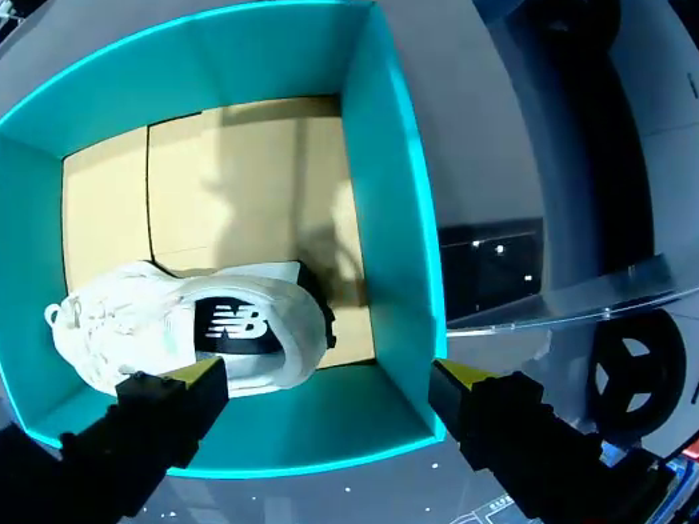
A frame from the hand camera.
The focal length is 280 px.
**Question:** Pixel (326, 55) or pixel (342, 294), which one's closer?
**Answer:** pixel (326, 55)

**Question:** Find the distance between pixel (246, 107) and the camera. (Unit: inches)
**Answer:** 9.6in

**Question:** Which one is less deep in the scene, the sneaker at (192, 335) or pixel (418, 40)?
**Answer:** the sneaker at (192, 335)

